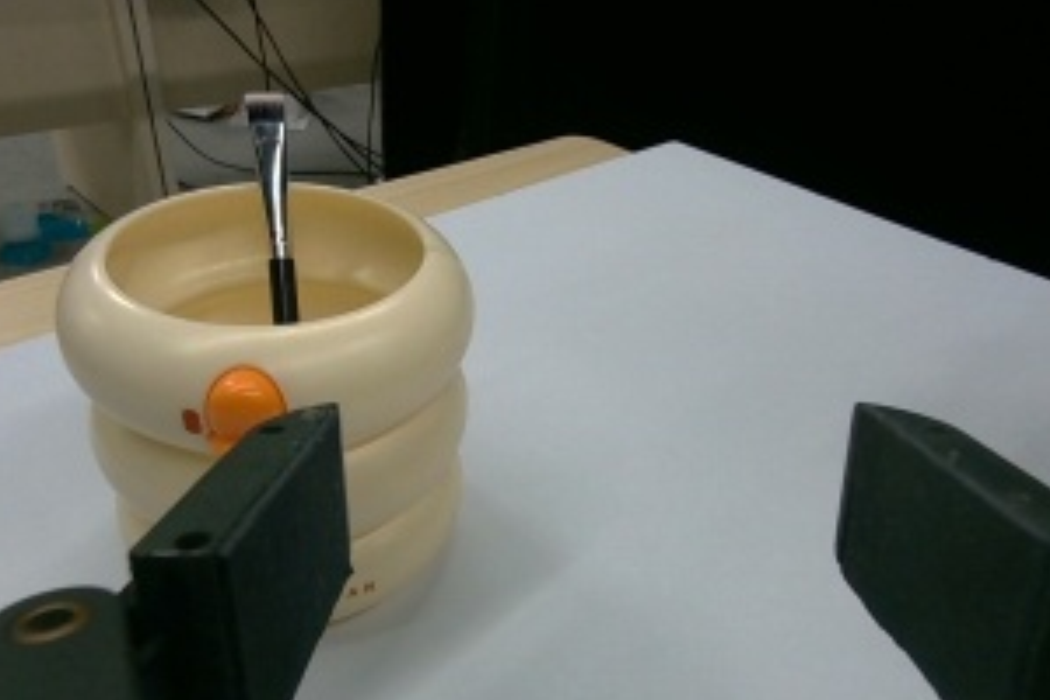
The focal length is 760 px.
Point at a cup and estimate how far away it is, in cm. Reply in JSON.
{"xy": [187, 369], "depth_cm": 16.1}
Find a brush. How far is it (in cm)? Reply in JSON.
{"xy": [264, 103], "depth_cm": 21.9}
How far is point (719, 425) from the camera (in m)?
0.32
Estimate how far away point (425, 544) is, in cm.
22.4
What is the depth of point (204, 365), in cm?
16.1
